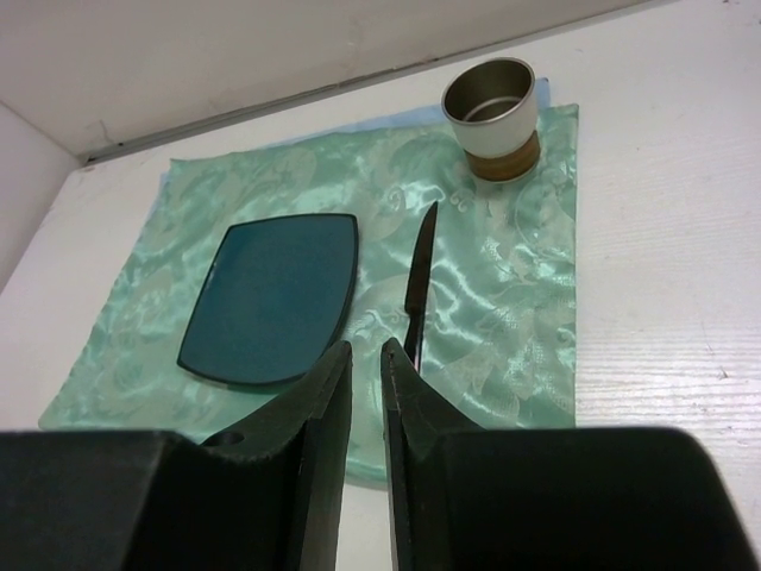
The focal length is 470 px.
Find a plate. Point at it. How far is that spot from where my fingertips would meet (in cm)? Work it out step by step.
Where the fingertips would meet: at (366, 349), depth ~ 14.9 cm
Plate: at (275, 299), depth ~ 45.3 cm
Forward = object depth - fingertip depth = 45.3 - 14.9 = 30.4 cm
Right of the fingertips ~ -9.8 cm
Down from the fingertips ~ -0.9 cm
Total distance = sqrt(forward**2 + right**2 + down**2) = sqrt(30.4**2 + (-9.8)**2 + (-0.9)**2) = 32.0 cm
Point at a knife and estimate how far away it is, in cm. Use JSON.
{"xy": [419, 287], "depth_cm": 41.2}
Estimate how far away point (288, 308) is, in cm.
44.0
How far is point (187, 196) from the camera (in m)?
0.629
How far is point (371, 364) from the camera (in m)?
0.394
